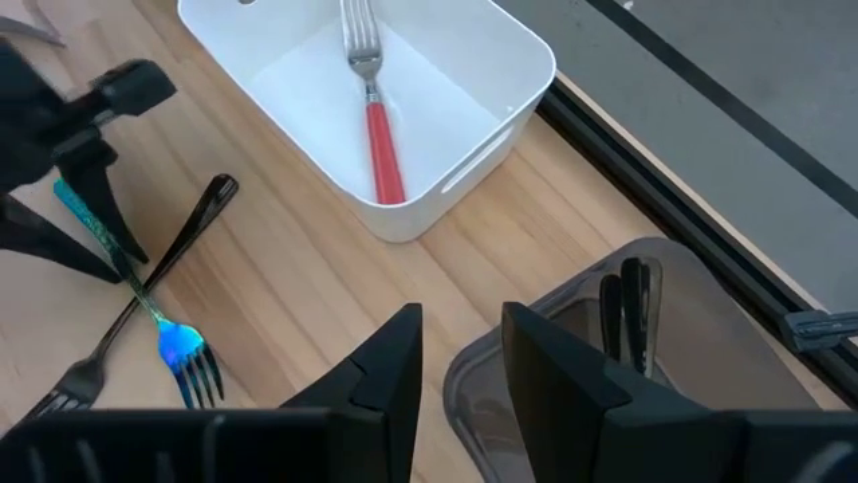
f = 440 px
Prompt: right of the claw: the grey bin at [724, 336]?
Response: Yes

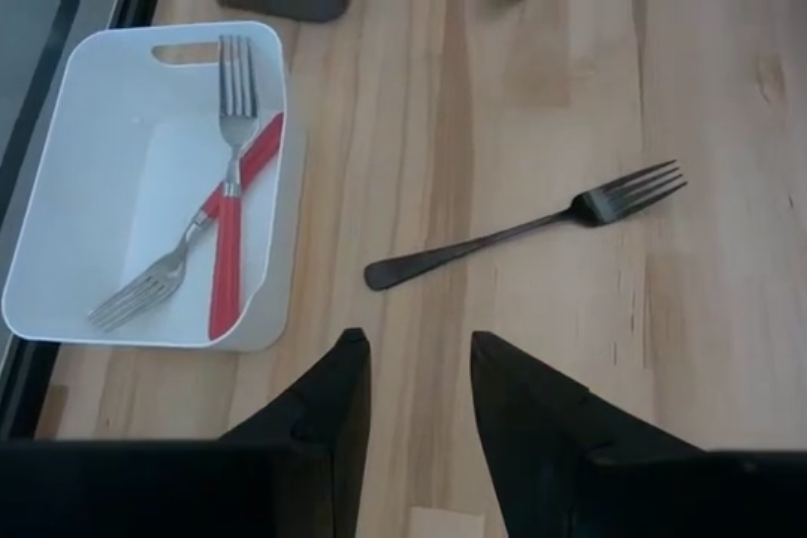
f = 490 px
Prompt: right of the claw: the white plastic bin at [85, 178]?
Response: No

